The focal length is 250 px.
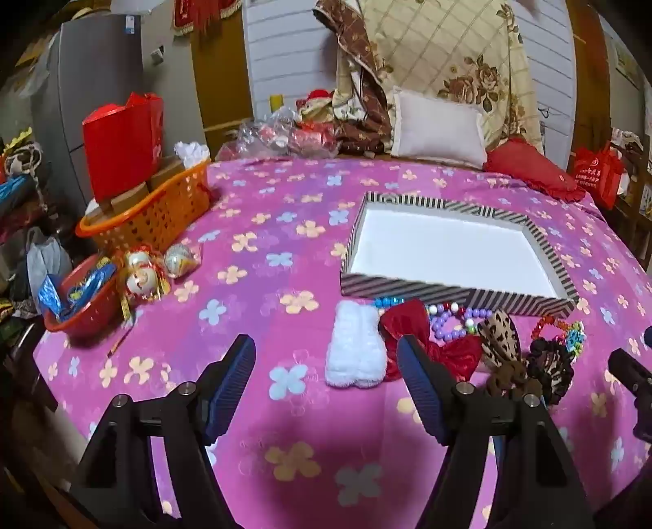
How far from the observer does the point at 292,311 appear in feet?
0.923

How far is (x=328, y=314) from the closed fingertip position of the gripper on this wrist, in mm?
144

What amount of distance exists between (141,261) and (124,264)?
31 millimetres

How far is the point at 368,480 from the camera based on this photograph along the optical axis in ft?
0.461

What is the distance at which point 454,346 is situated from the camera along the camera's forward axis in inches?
8.14

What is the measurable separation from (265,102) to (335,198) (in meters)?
0.941

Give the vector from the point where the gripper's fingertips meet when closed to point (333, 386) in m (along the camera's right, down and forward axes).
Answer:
(0.007, 0.067, 0.079)

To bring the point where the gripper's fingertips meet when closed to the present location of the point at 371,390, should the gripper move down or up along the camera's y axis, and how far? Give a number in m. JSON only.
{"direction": "down", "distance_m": 0.070}

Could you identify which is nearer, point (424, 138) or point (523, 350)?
point (523, 350)

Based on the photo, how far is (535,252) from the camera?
321 millimetres

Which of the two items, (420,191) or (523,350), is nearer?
(523,350)

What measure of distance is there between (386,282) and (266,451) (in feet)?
0.664

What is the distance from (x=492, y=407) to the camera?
62mm

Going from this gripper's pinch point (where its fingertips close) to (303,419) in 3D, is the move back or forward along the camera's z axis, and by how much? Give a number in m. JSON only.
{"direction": "forward", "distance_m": 0.056}

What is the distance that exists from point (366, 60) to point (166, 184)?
33.56 inches

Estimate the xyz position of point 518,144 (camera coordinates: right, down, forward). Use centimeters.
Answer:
(77.2, -51.9, 68.3)

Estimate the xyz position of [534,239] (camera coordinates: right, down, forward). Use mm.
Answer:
(370, -59, 328)

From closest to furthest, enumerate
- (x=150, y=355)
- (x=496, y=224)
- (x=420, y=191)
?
1. (x=150, y=355)
2. (x=496, y=224)
3. (x=420, y=191)

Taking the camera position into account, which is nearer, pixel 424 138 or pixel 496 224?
pixel 496 224

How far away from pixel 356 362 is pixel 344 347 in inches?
0.64

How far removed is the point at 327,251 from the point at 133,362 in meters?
0.309

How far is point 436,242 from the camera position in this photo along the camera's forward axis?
1.179 feet

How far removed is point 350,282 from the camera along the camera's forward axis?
0.901ft

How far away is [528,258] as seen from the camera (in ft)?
1.042

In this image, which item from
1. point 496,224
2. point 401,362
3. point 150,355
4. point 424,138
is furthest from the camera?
point 424,138

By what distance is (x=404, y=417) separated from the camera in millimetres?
179

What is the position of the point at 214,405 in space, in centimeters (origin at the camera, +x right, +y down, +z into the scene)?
(-3.6, 4.3, 6.7)
